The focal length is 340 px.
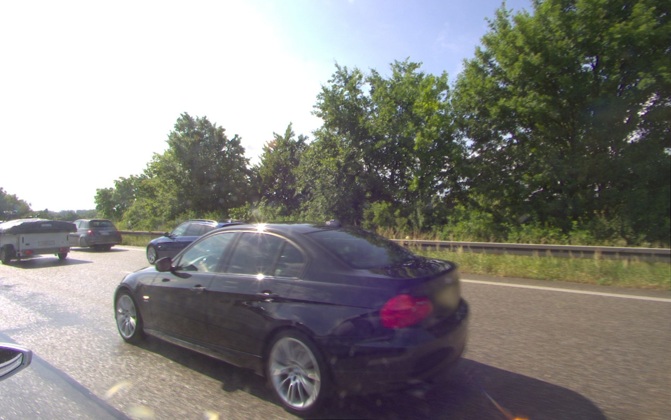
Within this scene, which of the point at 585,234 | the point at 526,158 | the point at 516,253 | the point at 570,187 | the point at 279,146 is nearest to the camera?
the point at 516,253

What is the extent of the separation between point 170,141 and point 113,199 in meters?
17.6

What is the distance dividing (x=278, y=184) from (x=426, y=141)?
10447 mm

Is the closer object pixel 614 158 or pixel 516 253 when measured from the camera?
pixel 516 253

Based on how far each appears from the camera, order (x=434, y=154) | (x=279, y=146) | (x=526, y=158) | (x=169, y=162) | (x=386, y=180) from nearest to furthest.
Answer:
(x=526, y=158)
(x=434, y=154)
(x=386, y=180)
(x=279, y=146)
(x=169, y=162)

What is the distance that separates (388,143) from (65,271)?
12.9 m

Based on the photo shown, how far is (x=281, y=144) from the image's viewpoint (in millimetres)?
24393

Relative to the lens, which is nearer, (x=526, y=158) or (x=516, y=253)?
(x=516, y=253)

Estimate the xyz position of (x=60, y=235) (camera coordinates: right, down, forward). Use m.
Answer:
(-9.62, 0.64, 11.97)

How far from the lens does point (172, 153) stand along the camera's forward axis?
23.9m

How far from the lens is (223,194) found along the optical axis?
2462 centimetres

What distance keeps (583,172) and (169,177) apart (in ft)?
77.9

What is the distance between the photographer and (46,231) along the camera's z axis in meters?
11.4

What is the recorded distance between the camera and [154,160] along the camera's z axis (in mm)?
28467

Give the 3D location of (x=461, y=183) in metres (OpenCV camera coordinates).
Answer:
(6.89, -1.72, 18.84)

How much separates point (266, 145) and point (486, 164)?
16275mm

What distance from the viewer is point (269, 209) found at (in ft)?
68.8

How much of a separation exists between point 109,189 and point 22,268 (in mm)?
33498

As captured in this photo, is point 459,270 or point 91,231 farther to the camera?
point 91,231

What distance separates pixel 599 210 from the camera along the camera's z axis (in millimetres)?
11576

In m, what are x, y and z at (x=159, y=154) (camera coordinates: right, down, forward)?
(-14.38, -4.86, 28.02)

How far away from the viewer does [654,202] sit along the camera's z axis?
10.6 m

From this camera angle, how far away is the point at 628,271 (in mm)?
7822
